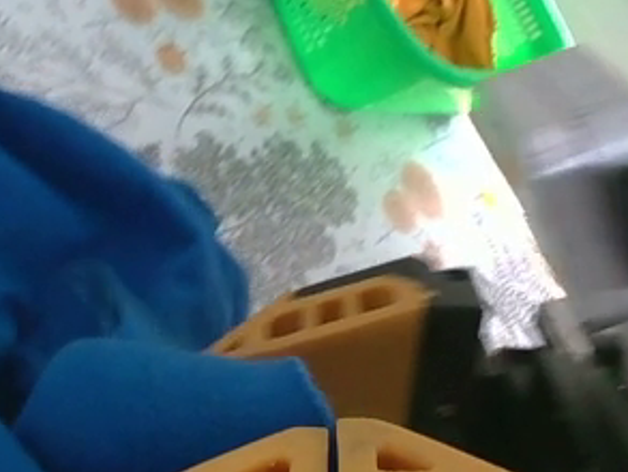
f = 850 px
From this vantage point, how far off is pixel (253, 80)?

about 20.5 inches

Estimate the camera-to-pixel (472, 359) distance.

about 8.3 inches

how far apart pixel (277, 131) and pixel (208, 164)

about 2.7 inches

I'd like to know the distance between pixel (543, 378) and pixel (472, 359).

about 0.8 inches

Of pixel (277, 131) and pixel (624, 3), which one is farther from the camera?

pixel (624, 3)

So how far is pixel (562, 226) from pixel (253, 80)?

about 15.9 inches

